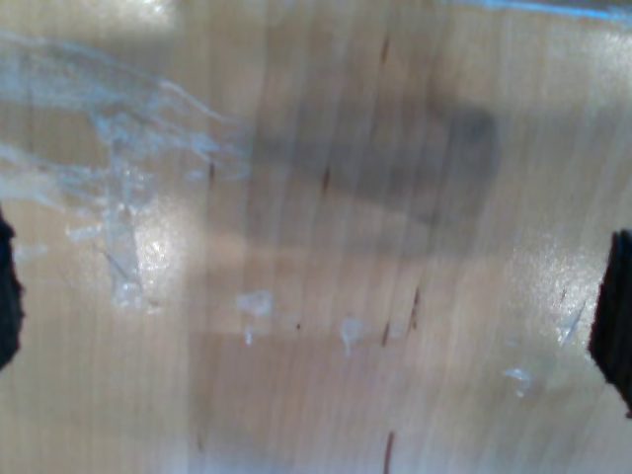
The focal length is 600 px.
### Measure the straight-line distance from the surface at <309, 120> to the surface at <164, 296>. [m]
~0.046 meters

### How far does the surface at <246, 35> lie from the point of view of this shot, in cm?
~9.6 centimeters

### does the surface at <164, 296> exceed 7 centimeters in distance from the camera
Yes

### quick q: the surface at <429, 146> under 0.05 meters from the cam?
No

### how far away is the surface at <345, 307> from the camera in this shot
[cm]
~11.9 centimeters

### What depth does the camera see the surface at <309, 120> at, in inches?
~4.0 inches

